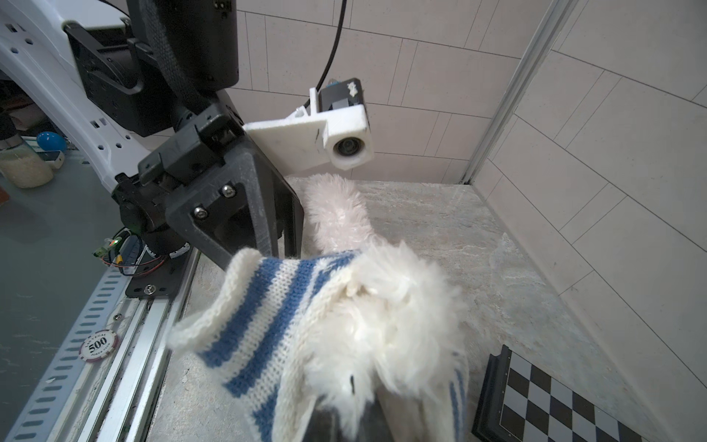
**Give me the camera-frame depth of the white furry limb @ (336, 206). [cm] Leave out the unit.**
17.1

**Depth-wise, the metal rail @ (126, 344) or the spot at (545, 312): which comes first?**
metal rail @ (126, 344)

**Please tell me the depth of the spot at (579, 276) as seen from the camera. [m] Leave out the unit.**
0.505

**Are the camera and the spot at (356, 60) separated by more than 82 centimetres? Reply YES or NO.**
NO

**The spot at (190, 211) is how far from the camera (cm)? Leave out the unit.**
14.9

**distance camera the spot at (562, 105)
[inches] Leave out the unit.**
21.3

